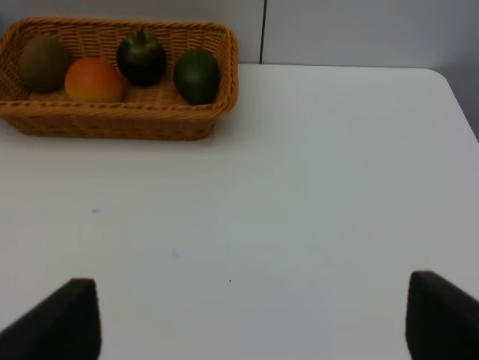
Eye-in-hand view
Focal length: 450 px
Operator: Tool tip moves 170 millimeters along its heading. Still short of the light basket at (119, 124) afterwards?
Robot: Yes
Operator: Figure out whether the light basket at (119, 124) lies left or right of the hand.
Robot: Left
